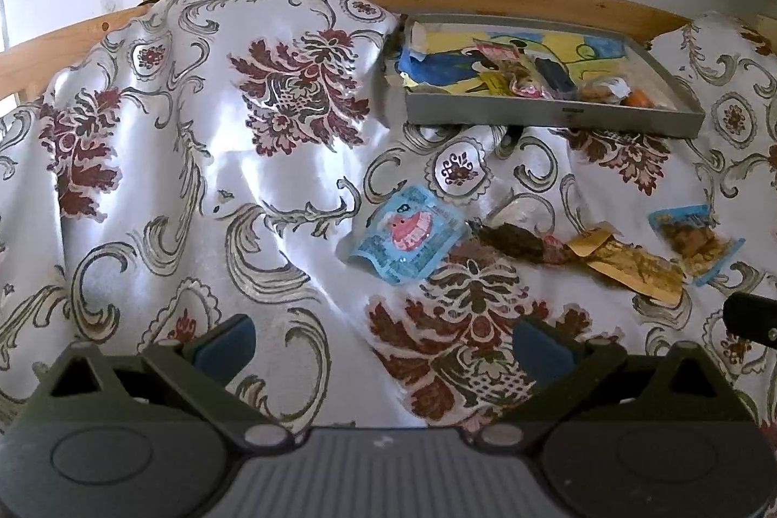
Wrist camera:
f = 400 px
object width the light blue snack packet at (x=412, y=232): 2.5 in
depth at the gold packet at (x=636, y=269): 10.7 in
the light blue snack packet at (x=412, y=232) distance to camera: 12.0 in
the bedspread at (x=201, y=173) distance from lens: 10.5 in
